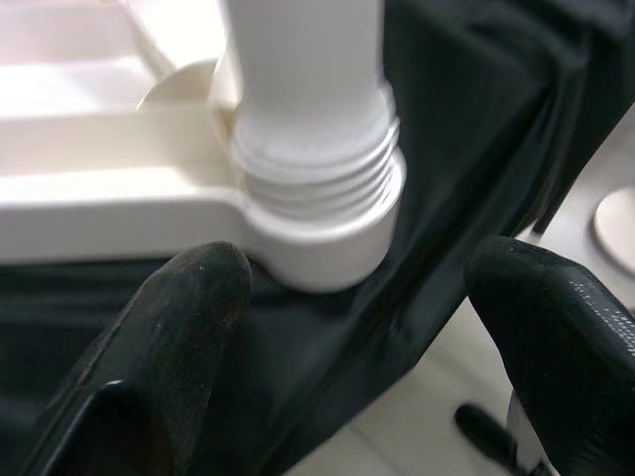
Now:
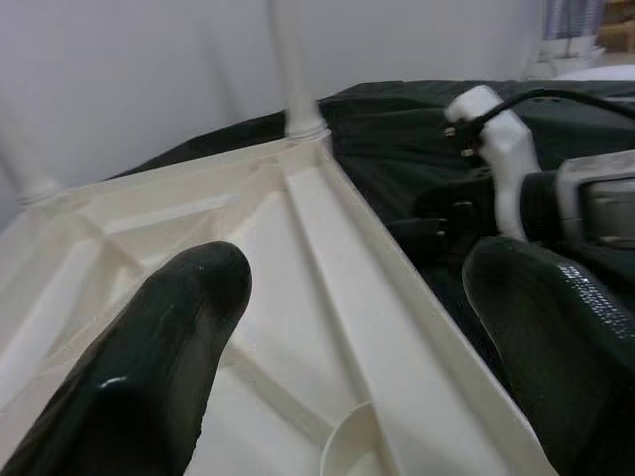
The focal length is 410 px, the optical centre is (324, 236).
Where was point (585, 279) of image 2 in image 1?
on the gripper
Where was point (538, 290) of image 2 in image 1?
on the gripper
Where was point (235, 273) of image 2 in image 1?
on the gripper
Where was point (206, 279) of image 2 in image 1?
on the gripper
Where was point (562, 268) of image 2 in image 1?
on the gripper
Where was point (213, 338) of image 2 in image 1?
on the gripper
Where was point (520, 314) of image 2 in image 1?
on the gripper
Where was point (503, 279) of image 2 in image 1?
on the gripper
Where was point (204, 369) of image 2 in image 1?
on the gripper
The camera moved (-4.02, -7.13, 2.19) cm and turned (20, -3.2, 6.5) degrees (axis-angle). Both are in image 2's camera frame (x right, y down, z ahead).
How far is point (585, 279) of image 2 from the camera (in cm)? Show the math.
In image 1: it moves with the camera, so can't triangulate
Depth by eye: about 6.9 cm
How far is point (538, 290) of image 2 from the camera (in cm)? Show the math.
In image 1: it moves with the camera, so can't triangulate
Depth by eye: about 7.3 cm
